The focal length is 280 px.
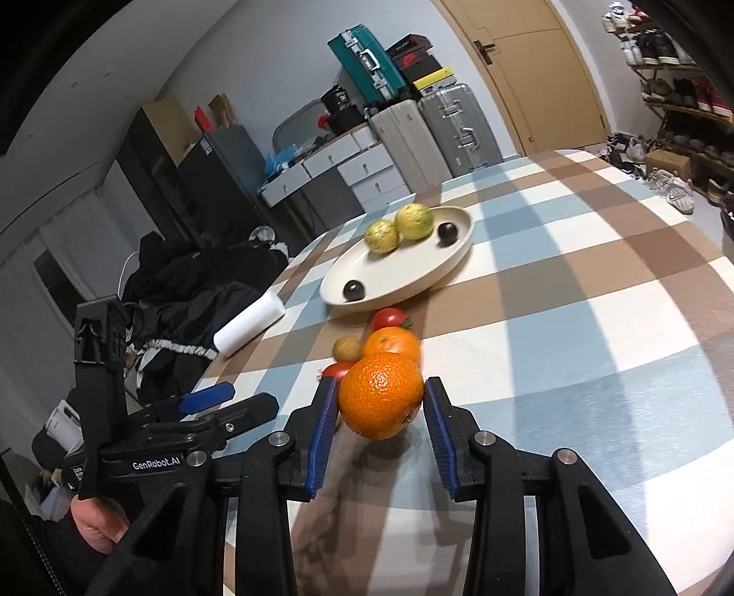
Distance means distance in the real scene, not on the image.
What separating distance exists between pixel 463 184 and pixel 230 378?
0.513 m

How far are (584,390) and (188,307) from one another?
83.9 cm

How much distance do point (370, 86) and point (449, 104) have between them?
0.491m

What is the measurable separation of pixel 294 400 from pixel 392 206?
0.477 m

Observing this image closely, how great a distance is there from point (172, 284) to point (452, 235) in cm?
78.4

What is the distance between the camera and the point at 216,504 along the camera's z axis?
0.189 ft

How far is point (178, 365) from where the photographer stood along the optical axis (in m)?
0.647

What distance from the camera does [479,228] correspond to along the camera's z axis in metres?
0.312

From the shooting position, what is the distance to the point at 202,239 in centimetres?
228.0

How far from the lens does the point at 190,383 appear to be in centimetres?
64.7

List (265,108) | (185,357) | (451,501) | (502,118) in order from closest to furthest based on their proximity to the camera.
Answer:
(451,501), (185,357), (502,118), (265,108)

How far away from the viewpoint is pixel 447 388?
17.1cm

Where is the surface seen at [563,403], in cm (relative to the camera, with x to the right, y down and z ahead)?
(9.6, 4.5, 12.1)

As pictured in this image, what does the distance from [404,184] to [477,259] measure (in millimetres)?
1603

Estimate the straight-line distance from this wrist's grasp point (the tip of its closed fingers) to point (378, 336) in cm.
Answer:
6.3

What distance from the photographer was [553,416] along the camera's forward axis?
0.119 m

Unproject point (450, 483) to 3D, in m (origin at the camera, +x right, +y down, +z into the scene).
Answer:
(0.020, 0.046, 0.068)

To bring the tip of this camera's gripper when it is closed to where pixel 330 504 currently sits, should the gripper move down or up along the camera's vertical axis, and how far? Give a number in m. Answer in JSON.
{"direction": "down", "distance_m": 0.076}

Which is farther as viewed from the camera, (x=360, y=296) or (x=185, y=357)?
(x=185, y=357)

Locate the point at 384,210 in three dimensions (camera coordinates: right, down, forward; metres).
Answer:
(0.008, -0.235, 0.585)

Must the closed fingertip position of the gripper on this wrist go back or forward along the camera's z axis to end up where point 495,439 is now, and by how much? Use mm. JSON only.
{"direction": "back", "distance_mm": 54}

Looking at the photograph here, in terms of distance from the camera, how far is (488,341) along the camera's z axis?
18.2 cm

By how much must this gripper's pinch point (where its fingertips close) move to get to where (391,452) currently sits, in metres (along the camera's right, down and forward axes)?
(0.005, 0.043, 0.026)

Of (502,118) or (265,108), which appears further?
(265,108)

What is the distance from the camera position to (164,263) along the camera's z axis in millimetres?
675

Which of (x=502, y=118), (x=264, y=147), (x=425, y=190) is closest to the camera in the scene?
(x=425, y=190)

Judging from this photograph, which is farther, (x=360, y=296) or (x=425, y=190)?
(x=425, y=190)
